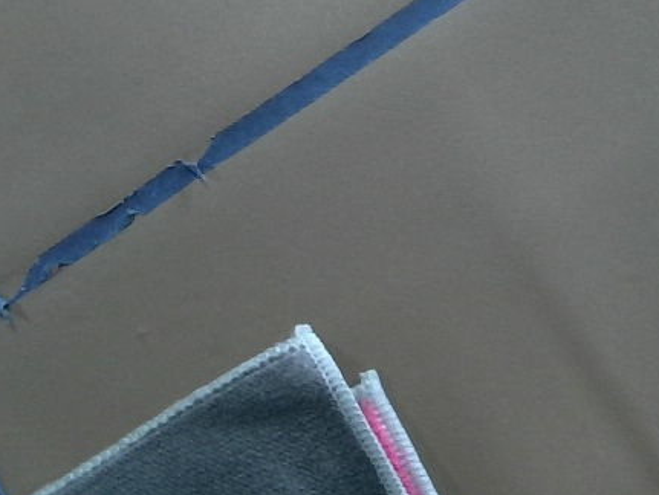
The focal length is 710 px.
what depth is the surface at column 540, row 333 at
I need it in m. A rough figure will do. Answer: 0.24 m.
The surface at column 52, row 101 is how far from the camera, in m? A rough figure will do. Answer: 0.27 m.
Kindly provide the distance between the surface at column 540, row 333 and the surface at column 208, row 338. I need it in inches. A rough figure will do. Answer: 5 in.
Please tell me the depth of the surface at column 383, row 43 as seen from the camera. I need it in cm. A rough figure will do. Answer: 25 cm.
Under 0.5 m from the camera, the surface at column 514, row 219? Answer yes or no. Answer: Yes.
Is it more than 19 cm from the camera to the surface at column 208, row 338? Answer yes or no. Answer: Yes.
